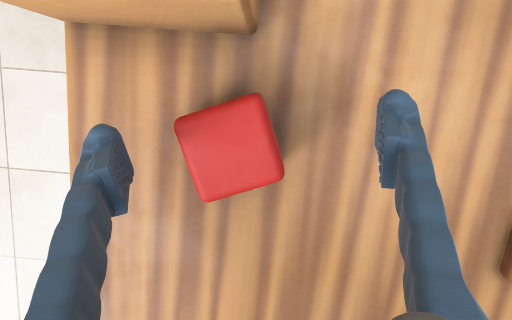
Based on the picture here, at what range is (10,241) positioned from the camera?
3.655 feet

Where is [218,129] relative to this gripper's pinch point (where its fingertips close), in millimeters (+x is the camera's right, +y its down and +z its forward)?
(-18, -4, 21)

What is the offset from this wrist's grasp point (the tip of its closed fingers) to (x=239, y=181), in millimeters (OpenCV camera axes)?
(-6, 26, 27)

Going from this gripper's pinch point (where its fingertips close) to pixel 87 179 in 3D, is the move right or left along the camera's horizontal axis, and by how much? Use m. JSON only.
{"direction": "left", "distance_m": 0.064}

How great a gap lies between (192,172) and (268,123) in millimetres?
53

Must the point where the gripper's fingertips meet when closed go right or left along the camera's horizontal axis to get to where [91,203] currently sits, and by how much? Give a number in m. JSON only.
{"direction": "left", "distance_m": 0.056}

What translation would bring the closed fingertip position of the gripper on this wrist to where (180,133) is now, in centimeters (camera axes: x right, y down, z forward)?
(-4.0, -0.2, 2.3)

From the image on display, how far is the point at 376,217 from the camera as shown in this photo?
0.262 meters

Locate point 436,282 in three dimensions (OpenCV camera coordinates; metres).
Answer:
(0.041, 0.028, 0.079)

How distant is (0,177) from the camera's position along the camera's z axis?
1.070m

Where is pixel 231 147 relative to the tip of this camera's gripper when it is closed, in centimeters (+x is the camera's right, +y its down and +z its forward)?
(-1.1, 0.6, 2.3)

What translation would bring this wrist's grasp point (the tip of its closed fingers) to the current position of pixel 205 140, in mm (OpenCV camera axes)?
(-25, 2, 23)

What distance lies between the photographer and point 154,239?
274 millimetres

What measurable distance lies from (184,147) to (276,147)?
54mm

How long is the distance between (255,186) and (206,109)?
53 millimetres

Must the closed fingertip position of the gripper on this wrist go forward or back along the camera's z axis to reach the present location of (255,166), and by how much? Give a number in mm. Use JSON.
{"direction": "forward", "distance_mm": 25}

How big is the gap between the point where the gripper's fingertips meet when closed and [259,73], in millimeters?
83

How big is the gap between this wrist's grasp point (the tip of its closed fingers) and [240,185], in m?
0.040

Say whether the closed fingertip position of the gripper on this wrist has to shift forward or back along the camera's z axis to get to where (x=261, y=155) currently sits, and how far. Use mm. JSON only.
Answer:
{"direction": "forward", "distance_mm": 24}

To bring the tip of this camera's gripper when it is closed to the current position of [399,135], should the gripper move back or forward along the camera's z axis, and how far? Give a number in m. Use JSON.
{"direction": "back", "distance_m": 0.043}
